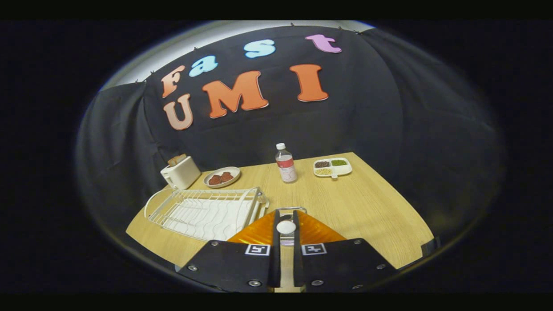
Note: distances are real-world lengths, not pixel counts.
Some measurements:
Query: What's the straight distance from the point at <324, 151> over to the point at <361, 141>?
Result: That's roughly 22.3 cm.
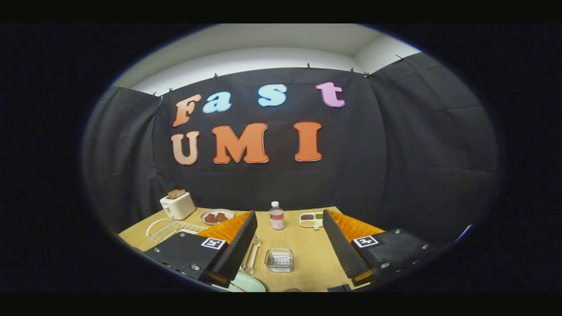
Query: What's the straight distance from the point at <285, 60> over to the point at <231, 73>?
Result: That's roughly 42.4 cm.
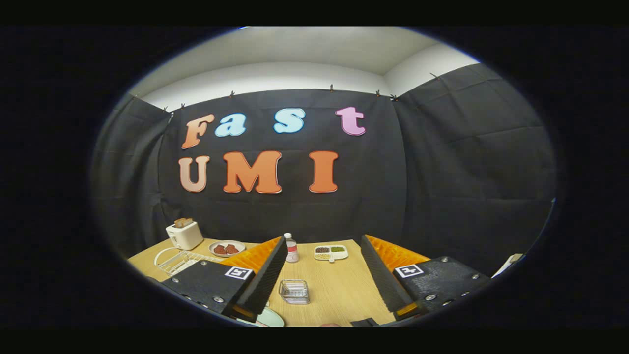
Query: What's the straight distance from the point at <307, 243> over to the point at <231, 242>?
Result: That's roughly 43.5 cm.
